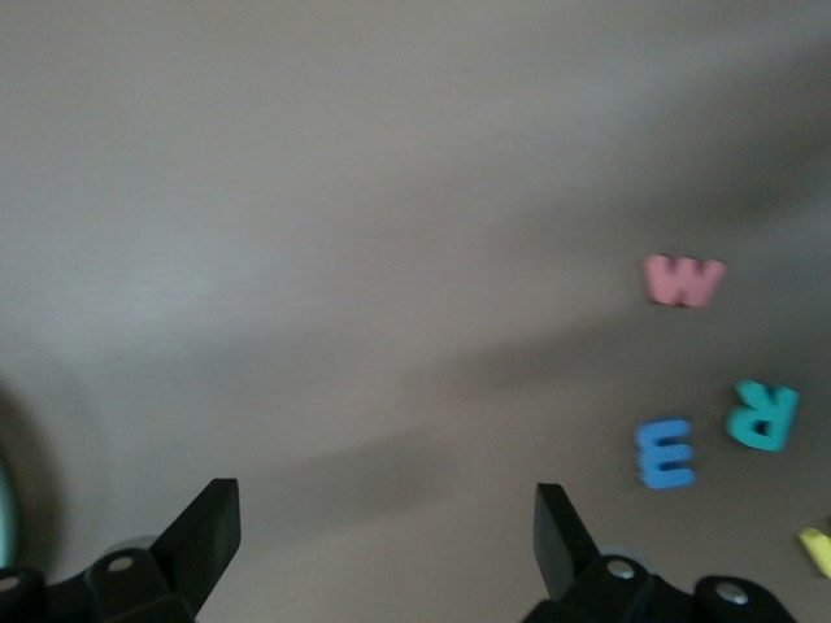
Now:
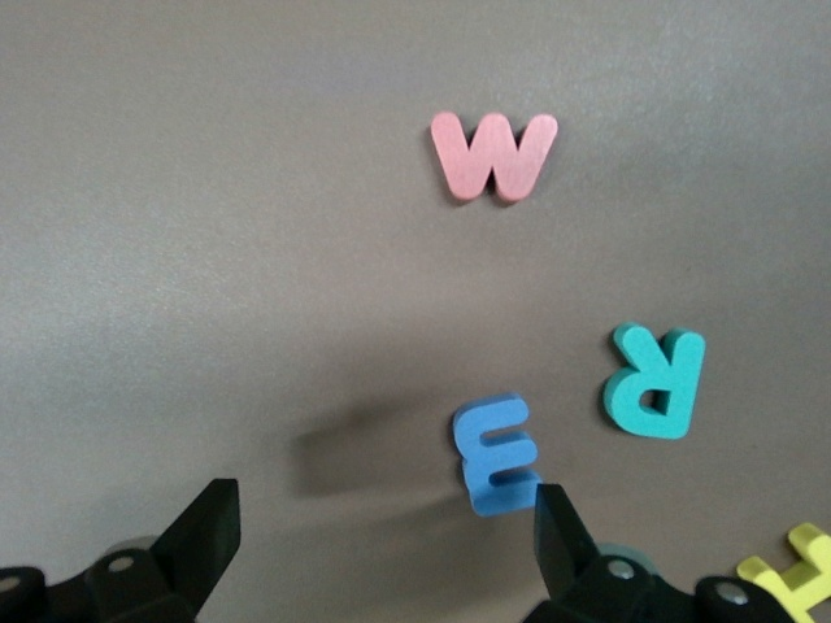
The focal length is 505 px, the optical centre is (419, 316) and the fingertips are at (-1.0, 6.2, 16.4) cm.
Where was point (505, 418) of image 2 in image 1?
[672, 430]
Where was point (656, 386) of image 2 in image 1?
[762, 418]
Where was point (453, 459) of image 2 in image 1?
[637, 453]
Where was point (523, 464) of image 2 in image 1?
[680, 458]
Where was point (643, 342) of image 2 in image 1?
[756, 391]
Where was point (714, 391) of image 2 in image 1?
[800, 424]
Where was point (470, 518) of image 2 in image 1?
[645, 489]
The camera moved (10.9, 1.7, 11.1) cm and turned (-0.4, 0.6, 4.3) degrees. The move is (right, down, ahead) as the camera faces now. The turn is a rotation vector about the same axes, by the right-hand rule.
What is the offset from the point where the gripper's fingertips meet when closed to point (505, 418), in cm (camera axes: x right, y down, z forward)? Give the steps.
Match in image 1: (672, 430)
Lens distortion: small
Without the rotation = (672, 430) rotated by (0.4, -0.6, -4.3) degrees = (673, 407)
Parallax in x = 673 - 505 = 168 px
Pixels from centre = 673 - 419 = 254 px
Depth = (focal length * move right - pixels from centre * move ahead) / parallax = (505 * 10.9 - 254 * 11.1) / 168 = (5504.5 - 2819.4) / 168 = 2685.1 / 168 = 16.0 cm
Right of the camera = (x - centre x) * depth / focal length = (505 - 419) * 16.0 / 505 = 2.7 cm
Down from the camera = (y - centre y) * depth / focal length = (418 - 316) * 16.0 / 505 = 3.2 cm
Offset = (right, down, depth) - fingertips = (2.7, 3.2, 16.0) - (-1.0, 6.2, 16.4) = (3.7, -3.0, -0.4) cm
If I closed now, would that point be between the fingertips? no
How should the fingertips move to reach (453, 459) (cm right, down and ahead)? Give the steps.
Match in image 1: (637, 453)
Lens distortion: small
Without the rotation = (637, 453) rotated by (0.4, -0.6, -4.3) degrees = (640, 432)
Parallax in x = 640 - 453 = 187 px
Pixels from centre = 640 - 419 = 221 px
Depth = (focal length * move right - pixels from centre * move ahead) / parallax = (505 * 10.9 - 221 * 11.1) / 187 = (5504.5 - 2453.1) / 187 = 3051.4 / 187 = 16.3 cm
Right of the camera = (x - centre x) * depth / focal length = (453 - 419) * 16.3 / 505 = 1.1 cm
Down from the camera = (y - centre y) * depth / focal length = (459 - 316) * 16.3 / 505 = 4.6 cm
Offset = (right, down, depth) - fingertips = (1.1, 4.6, 16.3) - (-1.0, 6.2, 16.4) = (2.1, -1.6, -0.1) cm
If I closed now, would that point be between the fingertips? maybe
